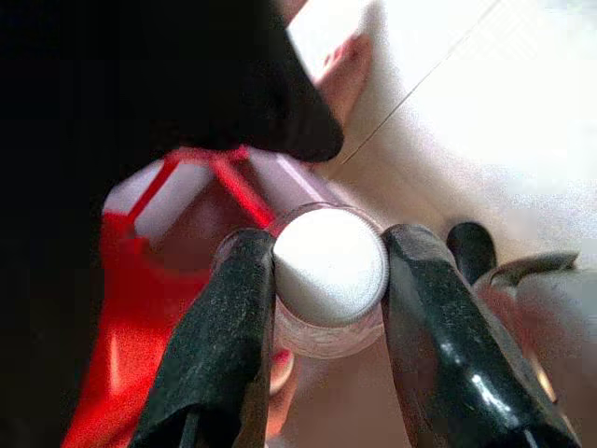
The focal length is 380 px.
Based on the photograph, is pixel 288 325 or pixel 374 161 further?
pixel 374 161

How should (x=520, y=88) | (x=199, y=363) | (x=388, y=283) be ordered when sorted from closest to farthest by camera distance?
(x=199, y=363) < (x=388, y=283) < (x=520, y=88)

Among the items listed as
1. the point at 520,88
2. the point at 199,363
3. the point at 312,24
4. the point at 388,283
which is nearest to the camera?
the point at 199,363

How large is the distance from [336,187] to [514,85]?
319mm

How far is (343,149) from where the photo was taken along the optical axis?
2.206 feet

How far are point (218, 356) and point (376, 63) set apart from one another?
658mm

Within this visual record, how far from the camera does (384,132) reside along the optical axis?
633 millimetres

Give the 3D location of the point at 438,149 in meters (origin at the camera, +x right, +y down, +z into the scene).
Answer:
(0.224, -0.119, 0.608)

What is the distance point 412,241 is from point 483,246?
57.4 cm

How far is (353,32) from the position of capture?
652 millimetres

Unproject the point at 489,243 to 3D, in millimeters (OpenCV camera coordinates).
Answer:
(302, 32, 601)

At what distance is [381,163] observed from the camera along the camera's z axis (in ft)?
2.096

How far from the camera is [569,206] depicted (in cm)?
55.2

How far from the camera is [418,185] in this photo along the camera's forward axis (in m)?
0.624

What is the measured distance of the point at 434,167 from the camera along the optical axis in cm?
61.1

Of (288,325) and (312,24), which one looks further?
(312,24)

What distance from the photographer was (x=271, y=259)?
0.087 meters

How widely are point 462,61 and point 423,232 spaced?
1.986ft

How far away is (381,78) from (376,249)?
0.609 meters

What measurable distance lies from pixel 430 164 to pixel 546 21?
10.17 inches

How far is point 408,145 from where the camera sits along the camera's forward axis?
62.2cm

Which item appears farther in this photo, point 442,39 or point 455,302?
point 442,39

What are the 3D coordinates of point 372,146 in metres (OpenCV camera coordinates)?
(0.123, -0.131, 0.642)
